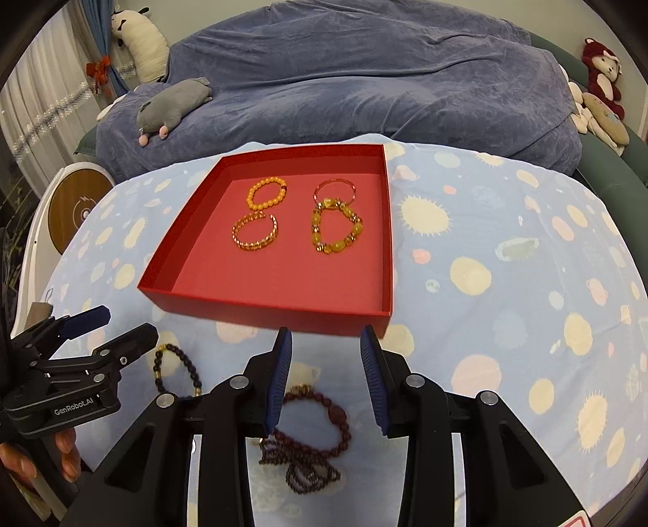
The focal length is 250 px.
<question>Determine whether the point at (239,245) is positioned at a distance of less than 400 mm from the camera.</question>
<answer>yes</answer>
<question>Could you estimate how far the point at (260,468) is from the camera in mm? Leave out the unit.</question>
<answer>148</answer>
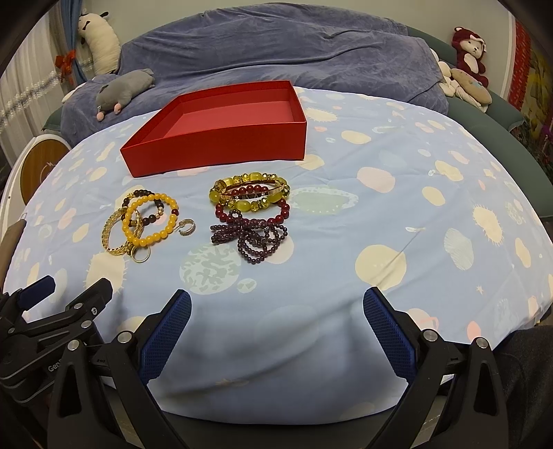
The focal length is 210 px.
<question>Determine whether the point at (146,271) is positioned at a distance of less than 90 mm from the camera.</question>
<answer>no</answer>
<question>Could you estimate how far the point at (377,68) is from the camera in mm? Leave out the unit.</question>
<answer>812</answer>
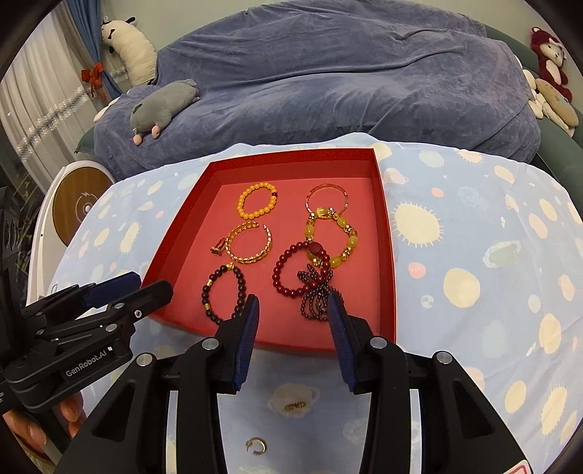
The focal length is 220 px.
<question>Determine whether the point at (212,288) is positioned at a distance of less than 500 mm from the camera.</question>
<answer>yes</answer>
<question>Could you estimate how far the point at (420,354) is from the camera in mm? Leave out the unit.</question>
<answer>158</answer>
